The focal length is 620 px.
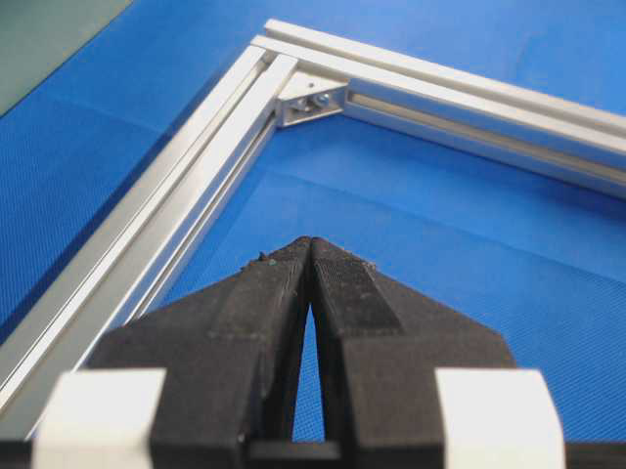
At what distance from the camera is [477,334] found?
77 millimetres

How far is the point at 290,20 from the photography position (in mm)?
415

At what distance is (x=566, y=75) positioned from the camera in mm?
390

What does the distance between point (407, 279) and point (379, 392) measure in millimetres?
214

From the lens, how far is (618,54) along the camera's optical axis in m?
0.41

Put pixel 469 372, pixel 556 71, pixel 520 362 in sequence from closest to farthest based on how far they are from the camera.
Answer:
pixel 469 372 < pixel 520 362 < pixel 556 71

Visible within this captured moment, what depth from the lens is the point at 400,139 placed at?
0.34m

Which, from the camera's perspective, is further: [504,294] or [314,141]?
[314,141]

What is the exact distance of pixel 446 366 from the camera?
71 millimetres

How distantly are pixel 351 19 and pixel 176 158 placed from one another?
199 millimetres

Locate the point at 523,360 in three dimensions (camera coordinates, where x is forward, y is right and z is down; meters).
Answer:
(0.254, 0.091, 0.053)

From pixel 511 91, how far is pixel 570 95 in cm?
7.2

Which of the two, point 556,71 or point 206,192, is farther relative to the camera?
point 556,71

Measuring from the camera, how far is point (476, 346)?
74mm

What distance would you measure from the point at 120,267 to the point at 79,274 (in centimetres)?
1.5

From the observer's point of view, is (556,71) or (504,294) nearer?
(504,294)

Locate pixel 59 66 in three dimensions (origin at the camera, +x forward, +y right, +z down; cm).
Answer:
(36.9, -14.4, -9.7)

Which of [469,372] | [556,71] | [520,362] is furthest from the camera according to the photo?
[556,71]

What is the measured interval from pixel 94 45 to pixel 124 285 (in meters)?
0.21

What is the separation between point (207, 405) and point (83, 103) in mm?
315

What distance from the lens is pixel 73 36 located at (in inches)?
15.19

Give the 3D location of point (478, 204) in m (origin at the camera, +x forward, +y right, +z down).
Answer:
(0.311, 0.088, -0.013)

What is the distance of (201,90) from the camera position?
14.14 inches
